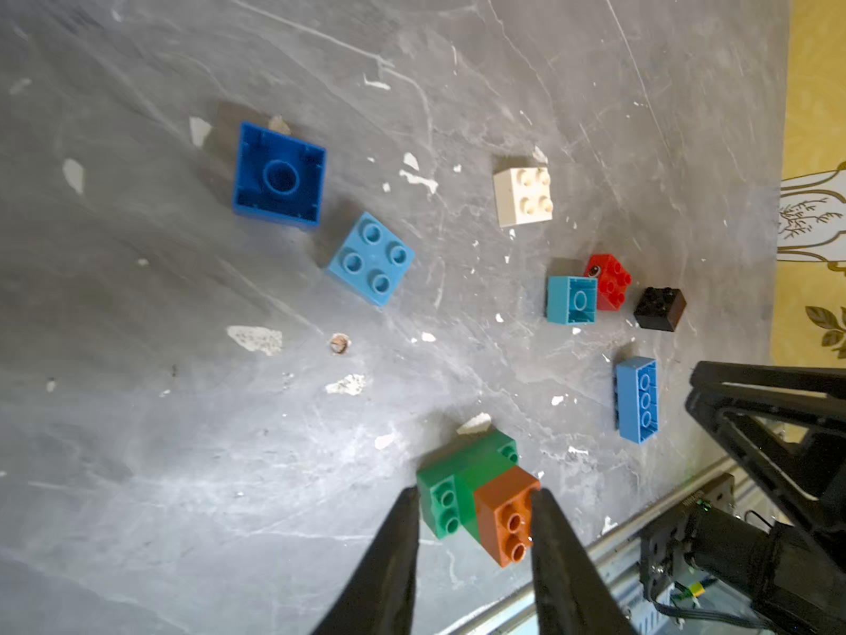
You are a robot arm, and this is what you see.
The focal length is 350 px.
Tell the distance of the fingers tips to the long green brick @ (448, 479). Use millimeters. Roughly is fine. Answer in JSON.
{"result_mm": 115}
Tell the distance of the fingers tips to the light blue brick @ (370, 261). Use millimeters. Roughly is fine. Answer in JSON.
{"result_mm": 114}
